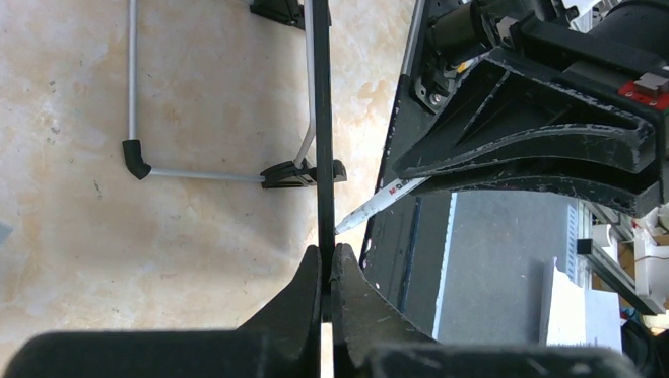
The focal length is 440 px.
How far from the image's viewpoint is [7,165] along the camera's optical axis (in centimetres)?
23.4

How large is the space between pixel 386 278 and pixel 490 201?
0.24 meters

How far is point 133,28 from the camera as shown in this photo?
0.29 m

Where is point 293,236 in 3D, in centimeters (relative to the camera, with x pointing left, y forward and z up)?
(3.4, 36.2, -4.0)

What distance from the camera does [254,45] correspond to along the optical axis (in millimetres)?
362

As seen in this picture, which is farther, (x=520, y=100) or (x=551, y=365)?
(x=520, y=100)

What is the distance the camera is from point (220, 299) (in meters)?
0.31

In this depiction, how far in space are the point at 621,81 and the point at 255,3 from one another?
11.01 inches

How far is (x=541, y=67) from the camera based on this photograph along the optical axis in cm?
21.1

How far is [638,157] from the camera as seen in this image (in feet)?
0.56

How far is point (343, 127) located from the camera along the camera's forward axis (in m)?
0.42

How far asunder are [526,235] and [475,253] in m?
0.15

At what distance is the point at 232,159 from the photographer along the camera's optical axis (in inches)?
13.06

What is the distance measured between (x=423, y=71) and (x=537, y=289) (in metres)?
0.38

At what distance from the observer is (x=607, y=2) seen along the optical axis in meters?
0.43

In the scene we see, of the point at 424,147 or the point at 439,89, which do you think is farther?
the point at 439,89

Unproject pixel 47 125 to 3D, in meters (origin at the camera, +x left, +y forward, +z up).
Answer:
(0.166, 0.250, 0.037)

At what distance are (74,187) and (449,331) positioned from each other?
396 millimetres

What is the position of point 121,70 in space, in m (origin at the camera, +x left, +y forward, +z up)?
(0.139, 0.284, 0.077)

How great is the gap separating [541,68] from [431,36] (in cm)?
34.2

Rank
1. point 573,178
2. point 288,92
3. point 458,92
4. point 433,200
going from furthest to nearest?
point 433,200 → point 288,92 → point 458,92 → point 573,178

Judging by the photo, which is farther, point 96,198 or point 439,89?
point 439,89

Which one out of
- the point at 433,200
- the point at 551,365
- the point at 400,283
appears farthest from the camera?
the point at 433,200
